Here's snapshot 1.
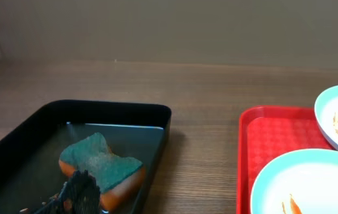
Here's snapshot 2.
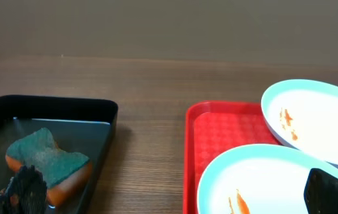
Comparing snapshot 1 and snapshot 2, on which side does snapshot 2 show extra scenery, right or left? Right
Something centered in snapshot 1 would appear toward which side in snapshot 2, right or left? Left
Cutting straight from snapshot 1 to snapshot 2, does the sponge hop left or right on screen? Left
